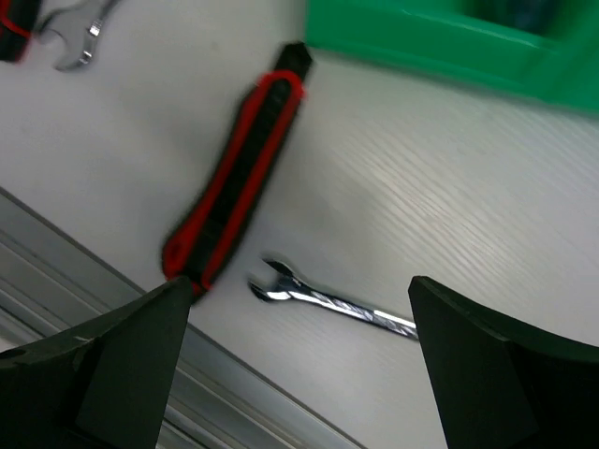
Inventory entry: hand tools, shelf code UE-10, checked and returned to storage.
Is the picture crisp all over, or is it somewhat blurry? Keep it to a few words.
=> somewhat blurry
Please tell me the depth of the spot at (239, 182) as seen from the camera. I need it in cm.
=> 20.1
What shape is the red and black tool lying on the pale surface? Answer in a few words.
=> long and slightly curved
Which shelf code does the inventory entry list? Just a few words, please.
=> UE-10
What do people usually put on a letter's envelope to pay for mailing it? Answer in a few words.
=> a postage stamp
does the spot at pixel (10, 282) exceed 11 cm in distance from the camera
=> yes
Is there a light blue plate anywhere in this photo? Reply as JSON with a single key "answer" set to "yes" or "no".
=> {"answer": "no"}
